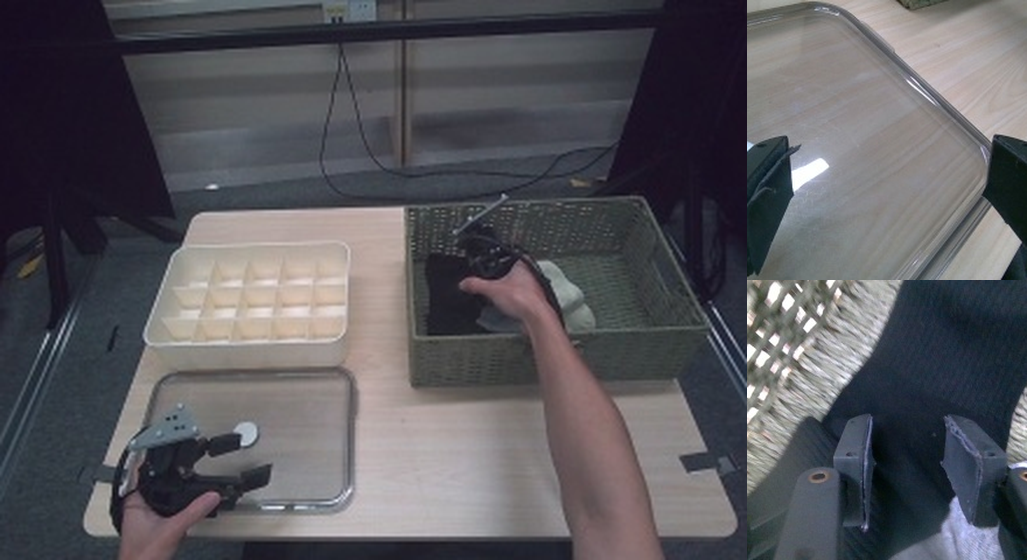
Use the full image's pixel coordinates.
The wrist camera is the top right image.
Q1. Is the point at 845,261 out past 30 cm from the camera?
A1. No.

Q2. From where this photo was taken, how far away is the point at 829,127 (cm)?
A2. I'd estimate 17.2 cm.

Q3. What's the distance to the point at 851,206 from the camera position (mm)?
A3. Roughly 150 mm.

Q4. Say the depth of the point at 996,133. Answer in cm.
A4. It's 23.2 cm away.

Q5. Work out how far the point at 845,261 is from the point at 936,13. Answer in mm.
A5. About 275 mm, straight-line.

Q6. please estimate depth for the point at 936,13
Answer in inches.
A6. It's about 12.2 in away.

